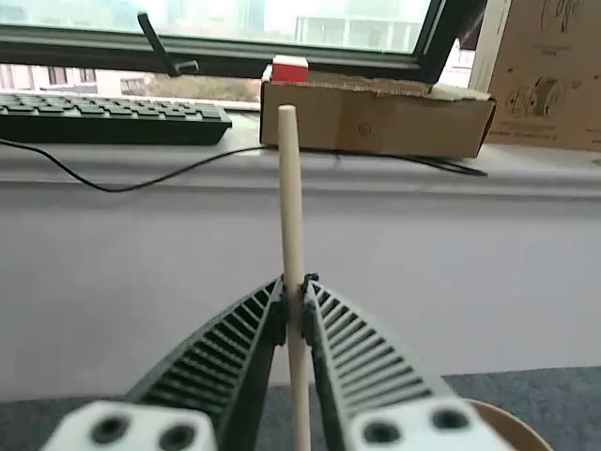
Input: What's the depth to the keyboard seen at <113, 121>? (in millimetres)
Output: 315mm
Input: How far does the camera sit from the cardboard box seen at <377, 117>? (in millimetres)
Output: 331mm
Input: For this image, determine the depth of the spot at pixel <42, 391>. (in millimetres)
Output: 430mm
